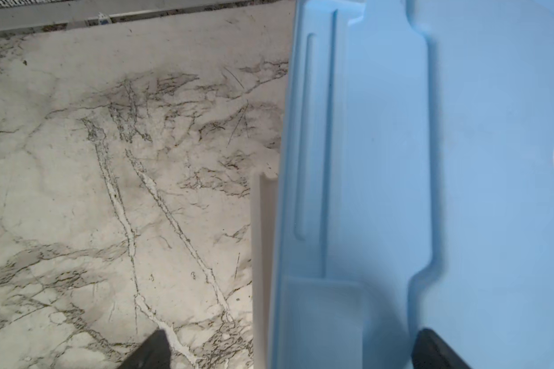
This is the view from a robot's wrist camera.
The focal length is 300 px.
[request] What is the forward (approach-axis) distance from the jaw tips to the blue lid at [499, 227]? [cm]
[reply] Something like 3 cm.
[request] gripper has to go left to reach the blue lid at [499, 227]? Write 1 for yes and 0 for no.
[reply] 0
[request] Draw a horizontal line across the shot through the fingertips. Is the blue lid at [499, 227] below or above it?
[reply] In the shot, the blue lid at [499, 227] is above the fingertips.
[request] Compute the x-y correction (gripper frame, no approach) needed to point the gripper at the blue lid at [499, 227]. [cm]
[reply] Move the gripper 8 cm to the right and 2 cm up.
